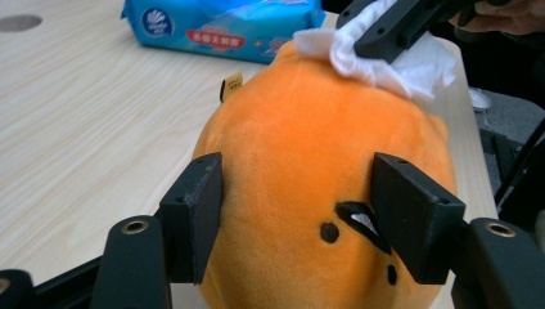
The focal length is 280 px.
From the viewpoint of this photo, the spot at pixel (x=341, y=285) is 3.1 inches away.
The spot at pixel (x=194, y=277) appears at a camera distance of 2.7 inches.
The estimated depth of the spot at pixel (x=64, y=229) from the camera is 6.5 inches.
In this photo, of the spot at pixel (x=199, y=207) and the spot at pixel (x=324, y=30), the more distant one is the spot at pixel (x=324, y=30).
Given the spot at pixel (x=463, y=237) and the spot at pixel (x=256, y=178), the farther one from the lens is the spot at pixel (x=256, y=178).
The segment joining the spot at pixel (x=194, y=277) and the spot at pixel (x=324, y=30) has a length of 4.3 inches.
